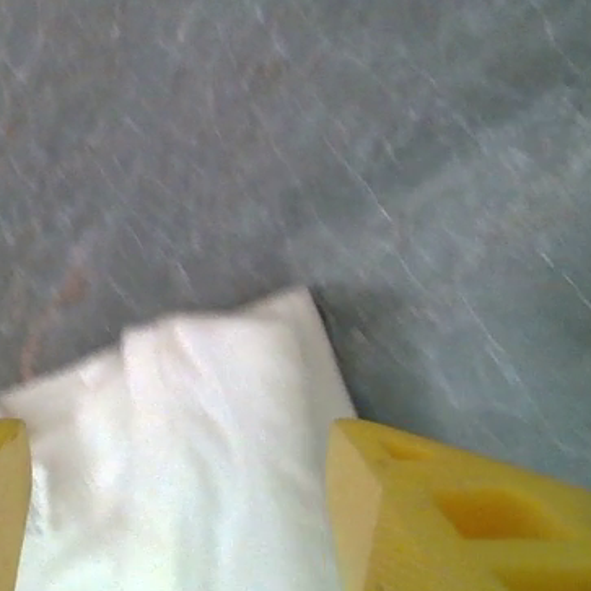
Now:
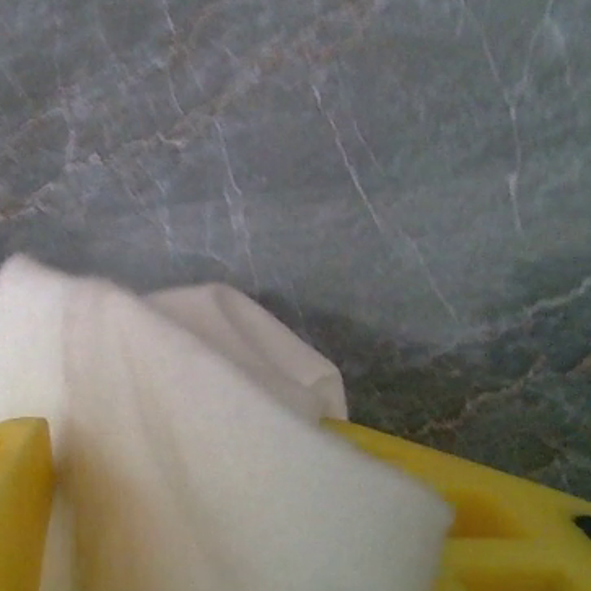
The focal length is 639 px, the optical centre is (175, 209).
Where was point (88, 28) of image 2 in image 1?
[311, 225]
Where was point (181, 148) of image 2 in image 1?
[434, 318]
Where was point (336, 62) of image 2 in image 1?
[554, 227]
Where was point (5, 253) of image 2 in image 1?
hidden
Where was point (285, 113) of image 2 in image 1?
[521, 277]
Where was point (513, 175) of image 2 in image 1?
out of view
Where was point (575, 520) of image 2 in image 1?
on the gripper
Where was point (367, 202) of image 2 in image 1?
out of view
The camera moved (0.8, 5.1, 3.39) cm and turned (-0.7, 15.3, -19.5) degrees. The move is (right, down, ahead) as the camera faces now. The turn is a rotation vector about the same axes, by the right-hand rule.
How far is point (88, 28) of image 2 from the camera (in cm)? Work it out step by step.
In image 1: (311, 225)
Lens distortion: small
Without the rotation = (311, 225) rotated by (0.7, -15.3, 19.5) degrees = (130, 232)
Shift in y = 232 - 28 = 204 px
Pixels from centre = 232 - 209 = 23 px
Depth = (focal length * move down - pixels from centre * move ahead) / shift = (639 * 5.1 - 23 * 3.39) / 204 = (3258.9 - 77.97) / 204 = 3180.93 / 204 = 15.6 cm
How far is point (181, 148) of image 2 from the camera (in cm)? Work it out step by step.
In image 1: (434, 318)
Lens distortion: small
Without the rotation = (434, 318) rotated by (0.7, -15.3, 19.5) degrees = (208, 351)
Shift in y = 351 - 148 = 203 px
Pixels from centre = 351 - 209 = 142 px
Depth = (focal length * move down - pixels from centre * move ahead) / shift = (639 * 5.1 - 142 * 3.39) / 203 = (3258.9 - 481.38) / 203 = 2777.52 / 203 = 13.7 cm
